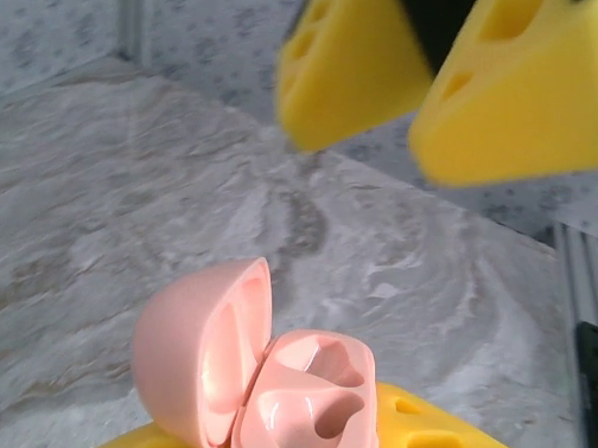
how much farther the point at (479, 223) is than the point at (156, 270) ... 22 centimetres
how much farther the point at (519, 221) is than the point at (583, 418) ... 29 centimetres
how much farther the point at (231, 130) is than the point at (266, 204) ... 10 centimetres
point-to-point distance the point at (583, 418)–the point at (445, 78) ... 46 centimetres
estimated depth of the point at (445, 78) ... 8 centimetres
